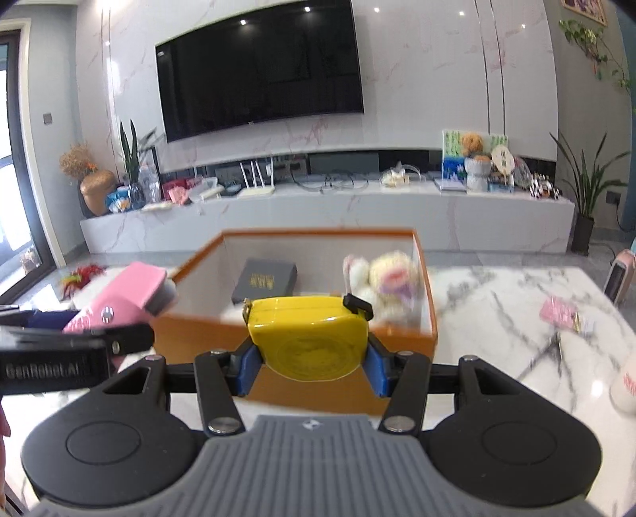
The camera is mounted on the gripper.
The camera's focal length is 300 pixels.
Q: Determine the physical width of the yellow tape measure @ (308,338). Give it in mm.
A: 46
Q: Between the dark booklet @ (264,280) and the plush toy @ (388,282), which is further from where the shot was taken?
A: dark booklet
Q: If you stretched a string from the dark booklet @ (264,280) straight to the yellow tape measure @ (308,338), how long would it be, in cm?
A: 29.4
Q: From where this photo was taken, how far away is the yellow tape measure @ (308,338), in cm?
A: 11.5
